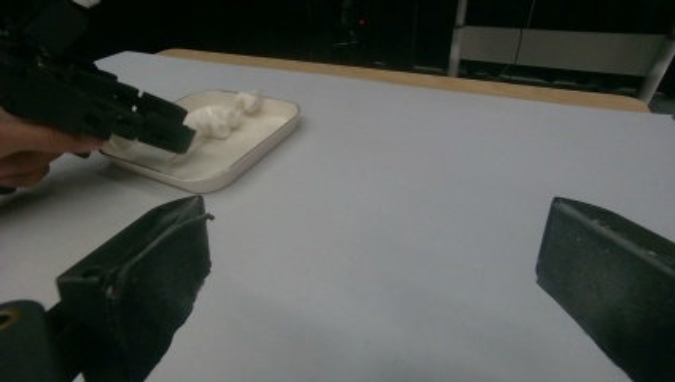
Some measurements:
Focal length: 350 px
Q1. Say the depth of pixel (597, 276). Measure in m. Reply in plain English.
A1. The distance from the camera to pixel (597, 276) is 0.07 m.

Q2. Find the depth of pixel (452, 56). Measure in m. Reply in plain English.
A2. From where the picture was taken, pixel (452, 56) is about 1.60 m away.

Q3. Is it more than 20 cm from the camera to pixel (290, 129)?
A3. Yep.

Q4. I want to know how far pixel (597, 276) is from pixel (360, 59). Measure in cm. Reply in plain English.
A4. Measured in 3D, the distance from pixel (597, 276) to pixel (360, 59) is 196 cm.

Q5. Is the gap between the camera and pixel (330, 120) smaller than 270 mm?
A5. Nope.

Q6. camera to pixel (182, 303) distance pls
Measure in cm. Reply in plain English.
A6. From the viewpoint of this photo, pixel (182, 303) is 7 cm away.

